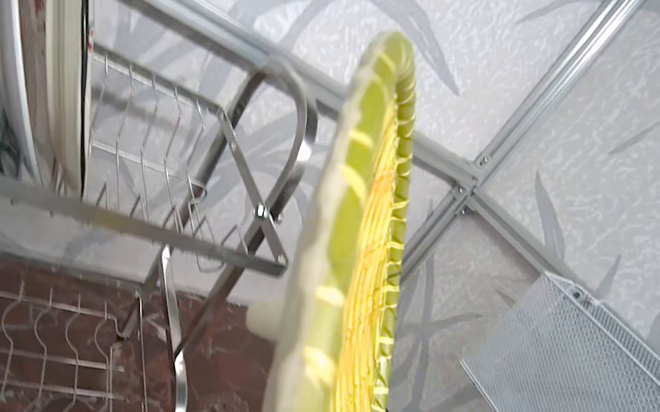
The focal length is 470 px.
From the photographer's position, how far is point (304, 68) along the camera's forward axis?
2.191ft

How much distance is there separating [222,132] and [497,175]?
58.9cm

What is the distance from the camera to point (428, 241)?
0.960m

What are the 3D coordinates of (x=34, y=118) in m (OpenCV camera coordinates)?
(-0.163, -0.045, 0.243)

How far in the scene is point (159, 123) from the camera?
0.641m

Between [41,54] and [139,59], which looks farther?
[139,59]

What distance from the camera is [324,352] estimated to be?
64mm

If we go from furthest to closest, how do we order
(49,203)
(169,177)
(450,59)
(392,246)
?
1. (450,59)
2. (169,177)
3. (49,203)
4. (392,246)

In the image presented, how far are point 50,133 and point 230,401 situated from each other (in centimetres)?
49.2

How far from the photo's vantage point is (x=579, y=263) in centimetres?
76.8

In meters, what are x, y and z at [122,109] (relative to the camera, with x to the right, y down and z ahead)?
(-0.280, -0.120, 0.608)

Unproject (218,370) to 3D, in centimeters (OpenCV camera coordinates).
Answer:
(-17.1, 23.3, 66.9)

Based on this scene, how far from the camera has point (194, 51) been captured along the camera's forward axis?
61.1cm

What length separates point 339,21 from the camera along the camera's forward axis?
2.210 feet

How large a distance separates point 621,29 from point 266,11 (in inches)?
22.78

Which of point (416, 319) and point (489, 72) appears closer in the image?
point (489, 72)

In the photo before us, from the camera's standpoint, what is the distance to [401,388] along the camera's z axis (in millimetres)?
919

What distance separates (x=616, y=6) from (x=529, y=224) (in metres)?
0.336

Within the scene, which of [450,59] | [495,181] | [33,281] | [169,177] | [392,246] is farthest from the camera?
[495,181]

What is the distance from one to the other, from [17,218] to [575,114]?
2.902 ft

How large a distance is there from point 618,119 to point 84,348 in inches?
32.98

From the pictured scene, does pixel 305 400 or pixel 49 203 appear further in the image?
pixel 49 203

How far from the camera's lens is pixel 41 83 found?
24.0 cm
